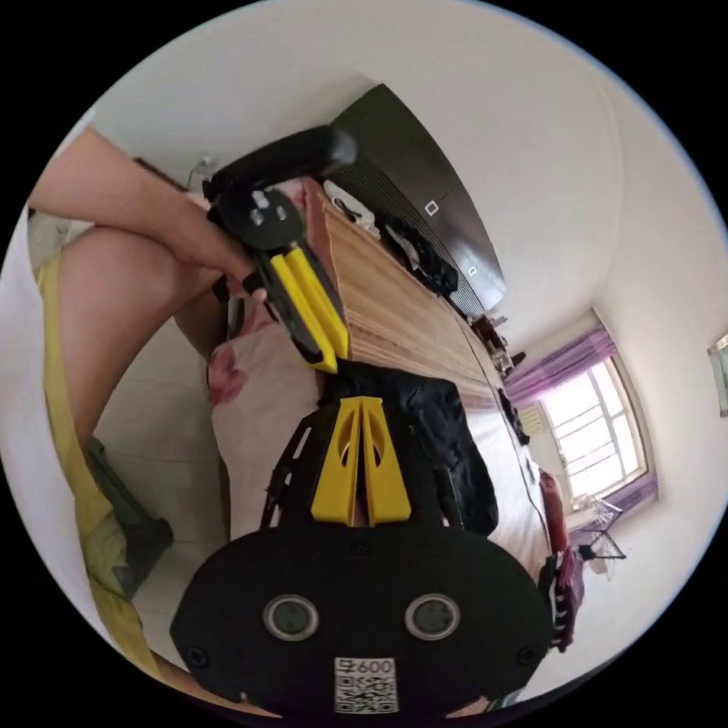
The distance between the lens and the surface at <339, 232> is 0.72 m.
The distance between the lens and the surface at <489, 284> is 2.36 m.
The distance between the lens and the surface at <409, 352> is 0.63 m.
The distance between the lens and the surface at <441, 290> is 1.42 m.
